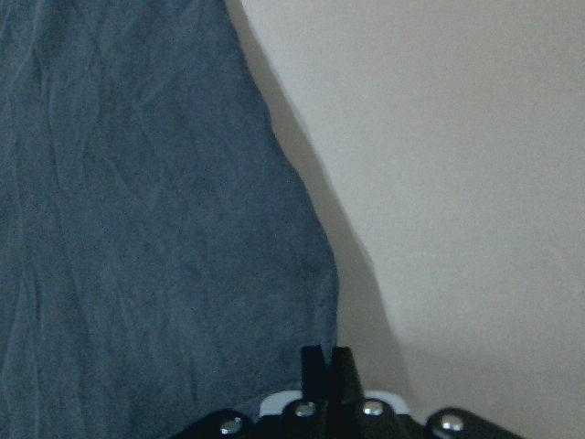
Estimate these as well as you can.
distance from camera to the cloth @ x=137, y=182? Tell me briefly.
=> Estimated at 20.7 centimetres.
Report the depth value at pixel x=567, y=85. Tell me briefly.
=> That's 14.2 centimetres.
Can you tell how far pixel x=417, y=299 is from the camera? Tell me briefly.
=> Around 14.8 centimetres.
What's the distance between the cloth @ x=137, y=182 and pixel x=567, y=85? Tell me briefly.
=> Close to 18.3 centimetres.
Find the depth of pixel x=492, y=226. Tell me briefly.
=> Roughly 14.3 centimetres from the viewpoint.
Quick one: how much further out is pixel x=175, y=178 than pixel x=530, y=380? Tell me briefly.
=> By about 6.5 centimetres.
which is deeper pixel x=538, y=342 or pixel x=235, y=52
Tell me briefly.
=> Pixel x=235, y=52 is the farther one.
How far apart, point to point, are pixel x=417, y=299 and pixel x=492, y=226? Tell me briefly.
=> About 3.6 centimetres.
